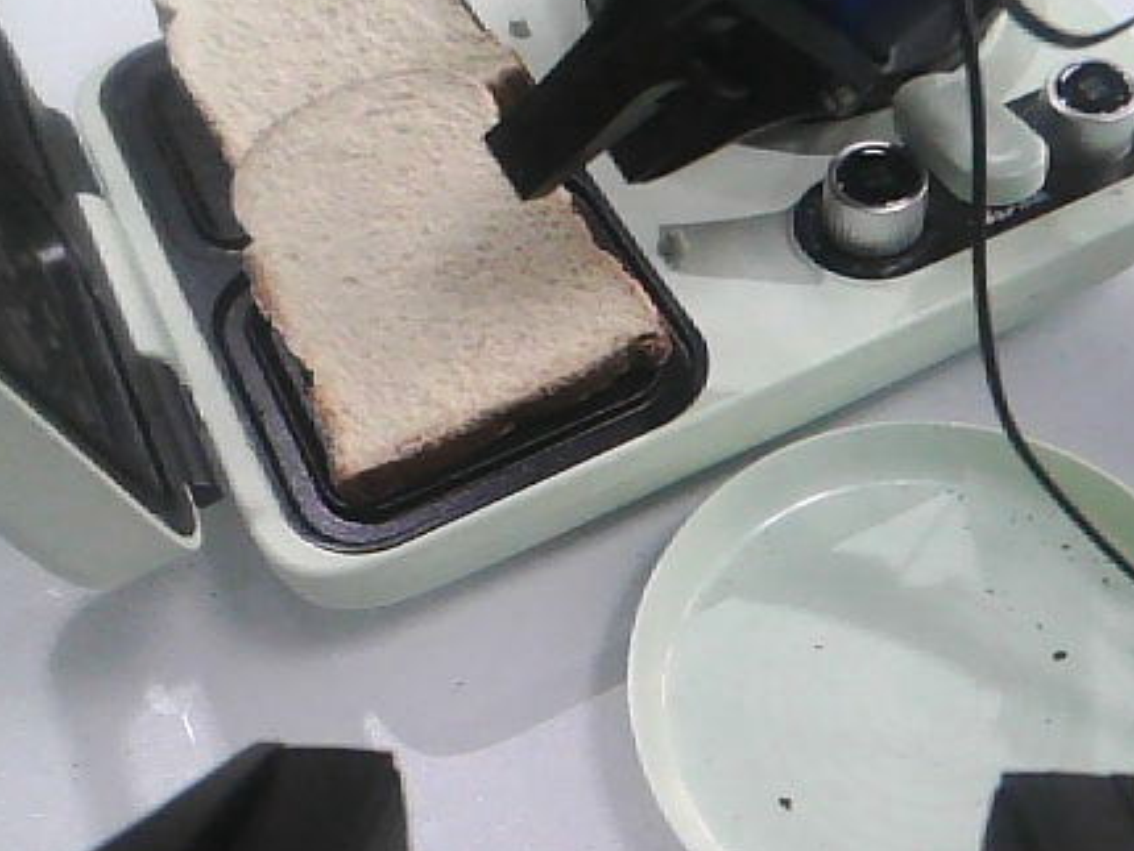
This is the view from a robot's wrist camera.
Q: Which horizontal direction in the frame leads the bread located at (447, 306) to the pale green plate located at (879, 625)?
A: right
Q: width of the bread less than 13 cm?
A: Yep.
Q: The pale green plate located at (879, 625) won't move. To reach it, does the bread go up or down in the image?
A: down
